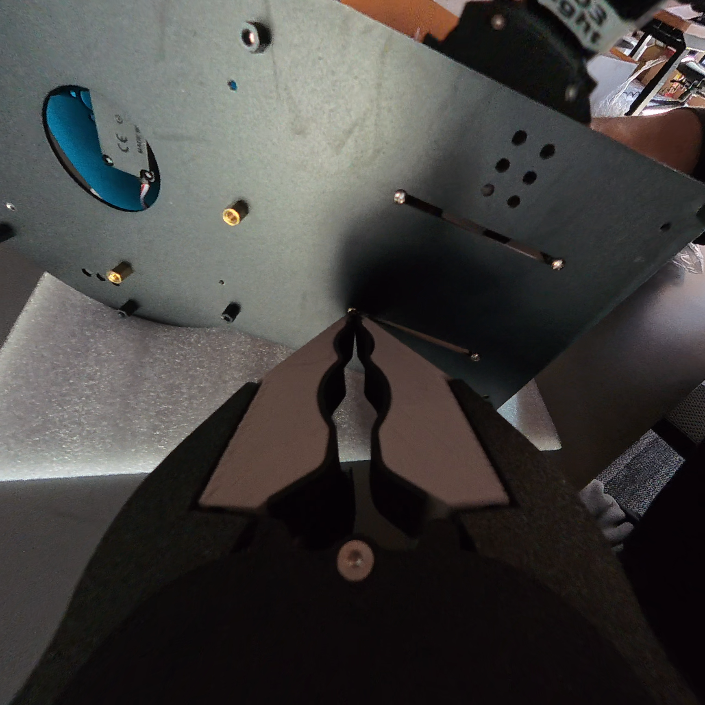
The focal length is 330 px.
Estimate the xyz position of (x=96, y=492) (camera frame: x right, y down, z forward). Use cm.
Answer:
(-10.3, 5.6, 13.5)

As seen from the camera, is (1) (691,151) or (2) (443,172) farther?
(1) (691,151)

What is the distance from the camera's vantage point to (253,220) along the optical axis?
0.421ft

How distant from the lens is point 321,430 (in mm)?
80

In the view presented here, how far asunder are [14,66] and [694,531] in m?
0.376

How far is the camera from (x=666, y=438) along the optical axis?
280 millimetres

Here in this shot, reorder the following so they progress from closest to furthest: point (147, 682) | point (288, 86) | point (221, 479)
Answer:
point (147, 682) → point (221, 479) → point (288, 86)

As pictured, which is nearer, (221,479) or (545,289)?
(221,479)

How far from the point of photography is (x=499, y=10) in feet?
0.454

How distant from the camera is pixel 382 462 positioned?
7.2cm

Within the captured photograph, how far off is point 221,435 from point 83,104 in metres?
0.137

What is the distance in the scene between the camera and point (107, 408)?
149 millimetres

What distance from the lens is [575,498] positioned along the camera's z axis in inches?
2.52

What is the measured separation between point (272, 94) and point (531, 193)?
0.289 feet

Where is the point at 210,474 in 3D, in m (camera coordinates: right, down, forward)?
(-0.030, 0.026, 0.070)

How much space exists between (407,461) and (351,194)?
92 millimetres

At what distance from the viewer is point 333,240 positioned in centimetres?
12.9

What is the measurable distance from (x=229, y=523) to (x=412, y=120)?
11.6 cm

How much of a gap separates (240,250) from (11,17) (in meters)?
0.087

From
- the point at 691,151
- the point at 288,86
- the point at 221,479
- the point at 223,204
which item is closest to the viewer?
the point at 221,479

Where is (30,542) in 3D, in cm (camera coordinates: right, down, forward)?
(-11.7, 6.9, 12.3)

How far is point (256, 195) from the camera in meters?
0.121

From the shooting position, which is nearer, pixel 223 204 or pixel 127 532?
pixel 127 532
